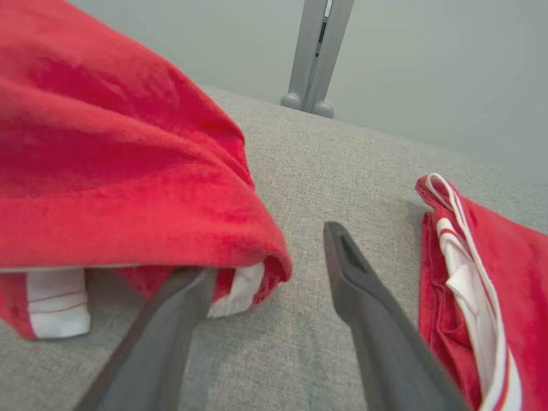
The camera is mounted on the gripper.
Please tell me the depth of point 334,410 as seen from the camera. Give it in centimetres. Depth: 11.6 cm.
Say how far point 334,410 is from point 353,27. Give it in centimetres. About 52.4 cm apart.
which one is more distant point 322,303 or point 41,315 That's point 322,303.
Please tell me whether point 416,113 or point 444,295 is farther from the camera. Point 416,113 is further away.
